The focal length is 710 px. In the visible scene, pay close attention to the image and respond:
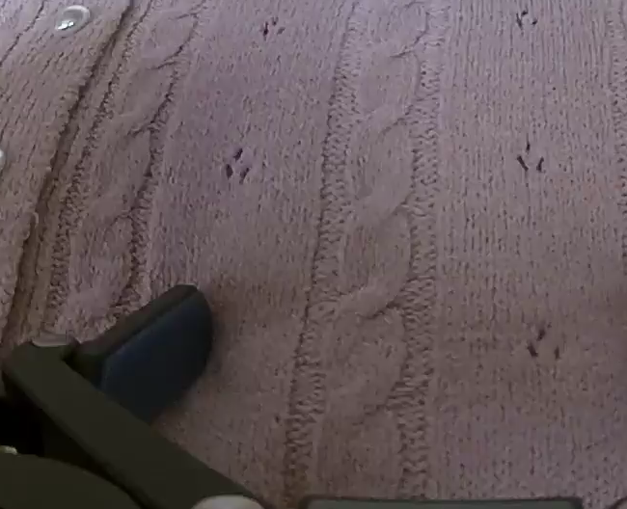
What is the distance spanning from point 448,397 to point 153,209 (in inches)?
3.17

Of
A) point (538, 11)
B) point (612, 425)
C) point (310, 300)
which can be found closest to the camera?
point (612, 425)

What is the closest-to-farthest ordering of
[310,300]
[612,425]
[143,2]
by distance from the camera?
[612,425] → [310,300] → [143,2]

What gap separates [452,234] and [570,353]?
0.037m

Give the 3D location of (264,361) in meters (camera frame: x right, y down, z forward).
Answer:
(-0.010, 0.020, 0.138)

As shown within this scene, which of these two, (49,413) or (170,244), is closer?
(49,413)

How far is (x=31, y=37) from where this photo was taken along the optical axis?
22.3cm

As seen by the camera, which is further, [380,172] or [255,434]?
[380,172]

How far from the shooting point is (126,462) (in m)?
0.071

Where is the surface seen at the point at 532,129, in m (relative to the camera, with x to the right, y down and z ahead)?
(0.052, -0.029, 0.164)

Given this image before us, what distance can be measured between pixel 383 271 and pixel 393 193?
22mm

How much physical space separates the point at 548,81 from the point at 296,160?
0.067m

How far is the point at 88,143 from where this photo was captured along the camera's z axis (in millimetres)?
182

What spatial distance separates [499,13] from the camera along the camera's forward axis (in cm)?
19.1

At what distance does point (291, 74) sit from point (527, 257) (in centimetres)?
8.2

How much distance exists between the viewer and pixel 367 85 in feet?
0.594

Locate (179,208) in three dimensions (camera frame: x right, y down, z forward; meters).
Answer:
(-0.031, -0.010, 0.164)

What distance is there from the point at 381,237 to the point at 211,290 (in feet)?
0.125

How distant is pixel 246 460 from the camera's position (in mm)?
128

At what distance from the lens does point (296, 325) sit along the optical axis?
0.461ft

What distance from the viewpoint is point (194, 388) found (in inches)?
5.38

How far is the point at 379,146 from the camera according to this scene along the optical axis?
0.168 m

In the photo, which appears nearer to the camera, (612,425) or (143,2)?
(612,425)
